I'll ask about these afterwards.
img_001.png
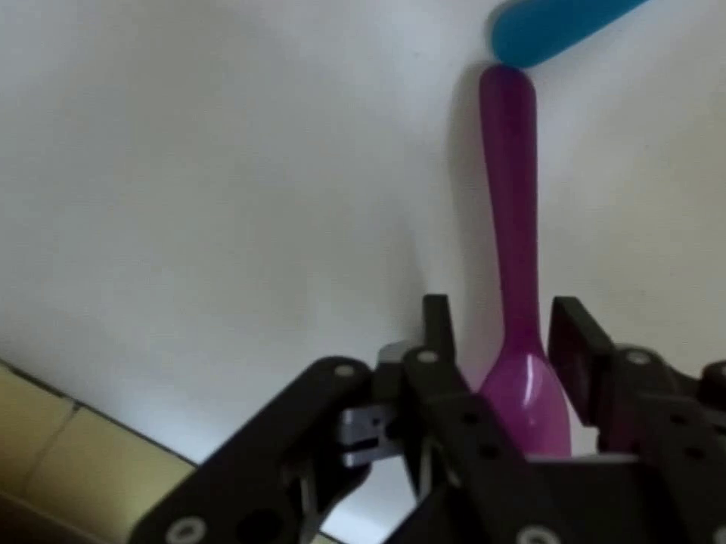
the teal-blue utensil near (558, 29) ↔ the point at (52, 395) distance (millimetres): 185
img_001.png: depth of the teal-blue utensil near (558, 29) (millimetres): 182
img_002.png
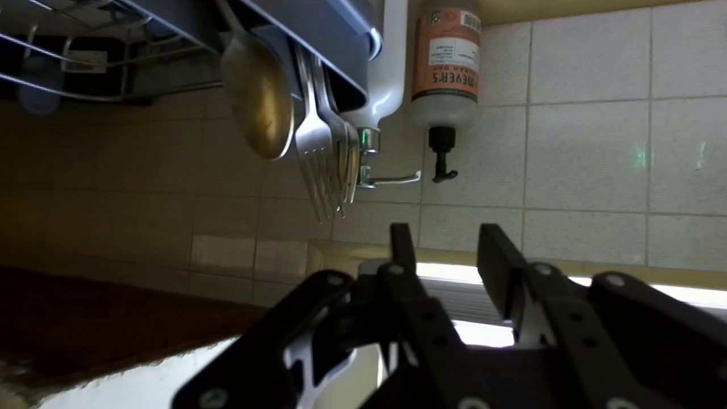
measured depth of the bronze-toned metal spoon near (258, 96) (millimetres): 208
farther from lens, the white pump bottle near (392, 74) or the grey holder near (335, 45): white pump bottle
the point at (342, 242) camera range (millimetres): 489
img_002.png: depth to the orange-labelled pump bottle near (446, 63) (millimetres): 393
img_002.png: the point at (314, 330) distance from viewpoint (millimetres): 101
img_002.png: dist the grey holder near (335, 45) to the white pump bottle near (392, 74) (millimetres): 131
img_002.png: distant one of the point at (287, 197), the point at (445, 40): point at (287, 197)
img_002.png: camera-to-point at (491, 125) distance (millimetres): 439
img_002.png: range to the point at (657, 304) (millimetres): 108
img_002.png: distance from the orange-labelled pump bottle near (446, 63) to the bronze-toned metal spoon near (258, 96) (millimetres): 239
